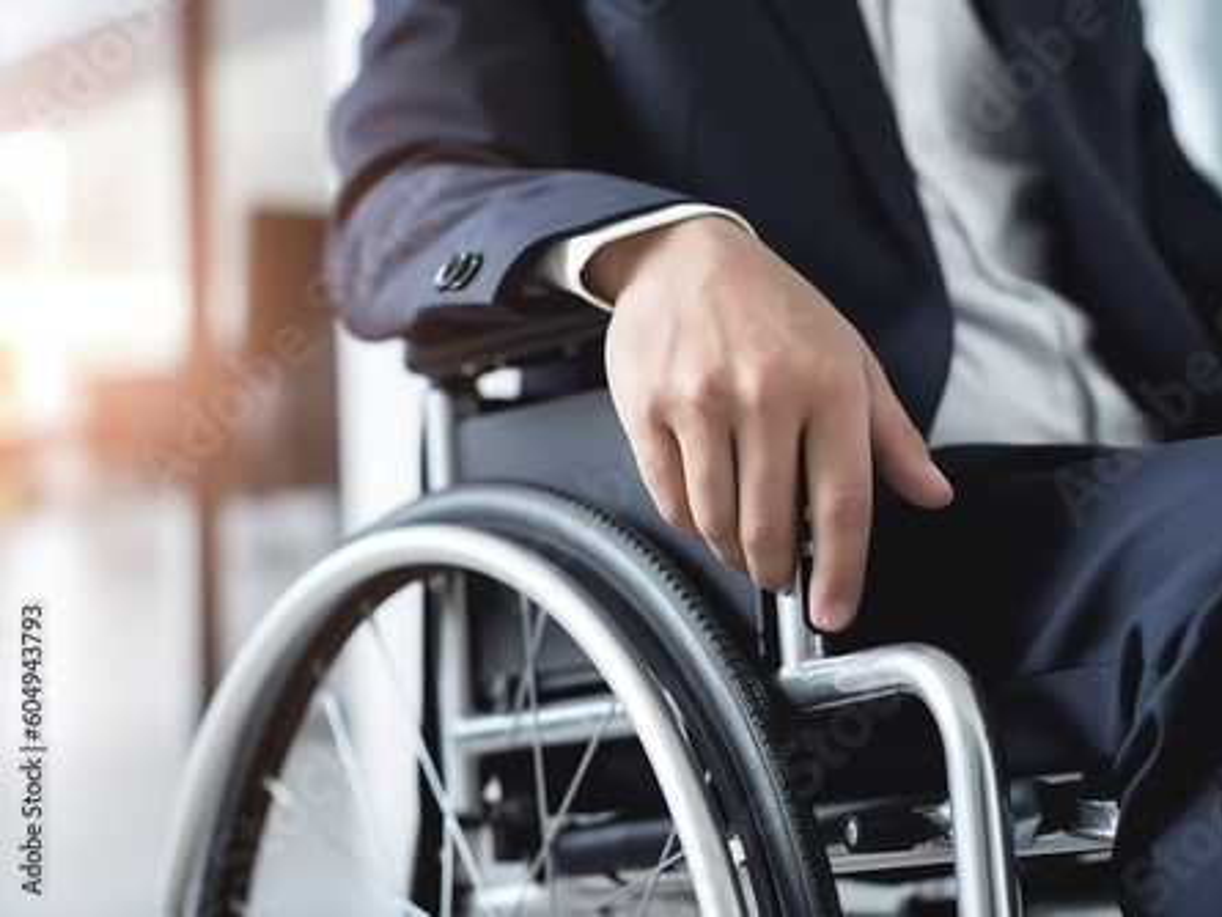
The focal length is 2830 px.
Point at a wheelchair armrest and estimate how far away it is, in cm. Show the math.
Position in the image: (498, 336)
Endpoints: (407, 350), (605, 319)
Size in the image = √((605 - 407)² + (350 - 319)²) = 200 px
True size ≈ 8.6 cm
Distance = focal length × true size / size in the image = 2830 × 8.6 / 200 = 121.7 cm
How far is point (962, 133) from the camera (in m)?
1.384
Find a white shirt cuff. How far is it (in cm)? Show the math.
Position in the image: (591, 242)
Endpoints: (531, 281), (734, 212)
Size in the image = √((734 - 531)² + (281 - 212)²) = 214 px
True size ≈ 8.5 cm
Distance = focal length × true size / size in the image = 2830 × 8.5 / 214 = 112.4 cm
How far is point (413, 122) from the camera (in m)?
1.249
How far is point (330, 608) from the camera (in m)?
1.290
